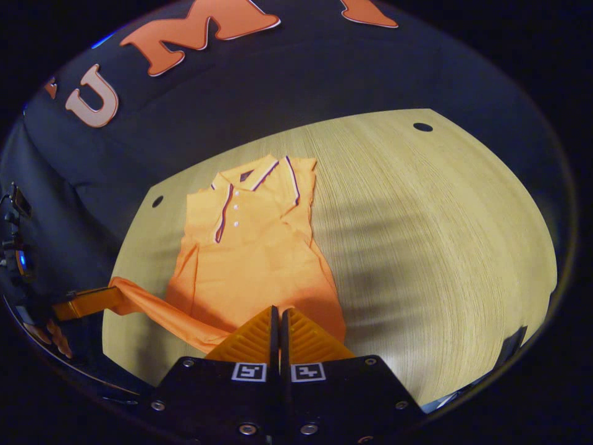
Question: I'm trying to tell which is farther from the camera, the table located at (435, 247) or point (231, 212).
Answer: point (231, 212)

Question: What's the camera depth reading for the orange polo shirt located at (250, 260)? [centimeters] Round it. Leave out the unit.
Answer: 28

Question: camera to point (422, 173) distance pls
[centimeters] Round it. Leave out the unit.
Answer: 29

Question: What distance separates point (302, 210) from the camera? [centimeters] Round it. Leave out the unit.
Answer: 31

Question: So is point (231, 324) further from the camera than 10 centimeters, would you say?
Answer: yes

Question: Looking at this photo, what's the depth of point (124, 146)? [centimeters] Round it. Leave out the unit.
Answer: 45

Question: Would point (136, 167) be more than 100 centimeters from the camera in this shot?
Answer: no

